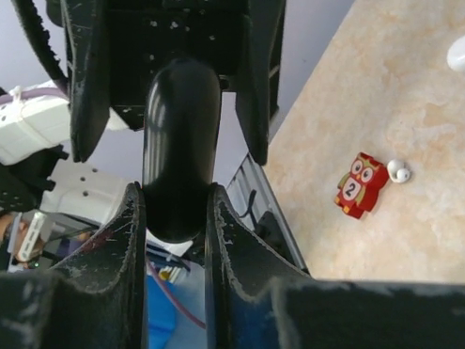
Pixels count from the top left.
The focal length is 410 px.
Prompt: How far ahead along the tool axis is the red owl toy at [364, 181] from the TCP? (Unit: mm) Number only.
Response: 180

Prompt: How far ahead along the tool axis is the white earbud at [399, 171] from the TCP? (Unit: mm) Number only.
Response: 167

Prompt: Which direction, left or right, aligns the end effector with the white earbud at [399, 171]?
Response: right

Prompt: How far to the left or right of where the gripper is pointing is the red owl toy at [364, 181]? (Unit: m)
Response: right: 0.199

